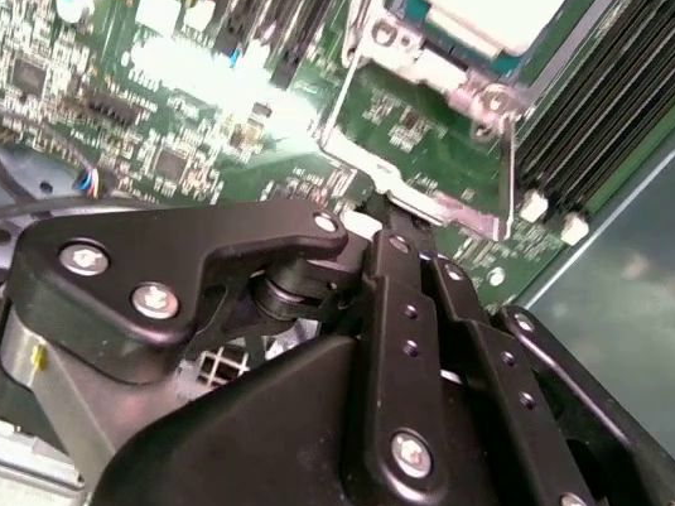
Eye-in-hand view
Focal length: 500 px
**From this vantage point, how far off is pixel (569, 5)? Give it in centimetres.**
16.3cm

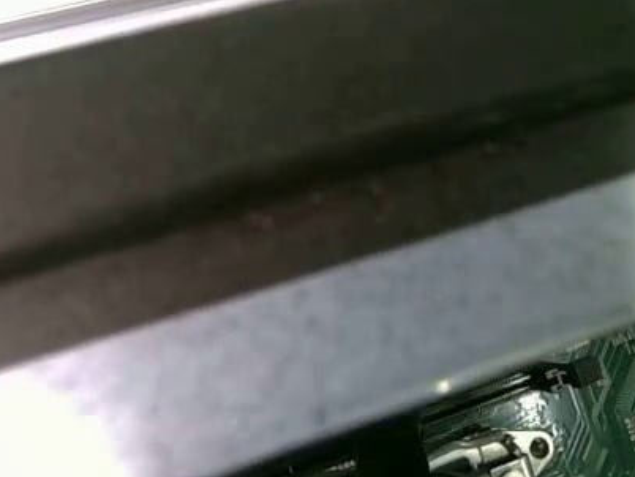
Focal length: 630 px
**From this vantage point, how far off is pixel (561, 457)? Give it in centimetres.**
17.9cm

